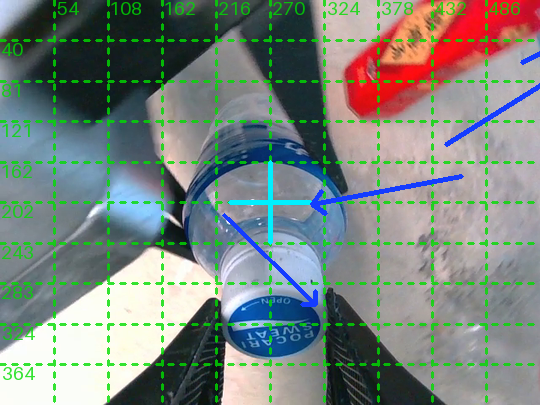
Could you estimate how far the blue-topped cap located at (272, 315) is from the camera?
Approximately 8.6 cm.

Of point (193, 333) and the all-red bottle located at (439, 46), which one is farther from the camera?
The all-red bottle located at (439, 46).

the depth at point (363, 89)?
Approximately 30.8 cm.

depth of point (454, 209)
Approximately 36.3 cm.

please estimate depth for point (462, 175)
Approximately 37.6 cm.

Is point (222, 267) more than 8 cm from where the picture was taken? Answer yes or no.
Yes.

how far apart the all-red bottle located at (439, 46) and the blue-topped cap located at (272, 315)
Approximately 23.6 cm.

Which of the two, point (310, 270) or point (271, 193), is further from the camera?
Point (271, 193).

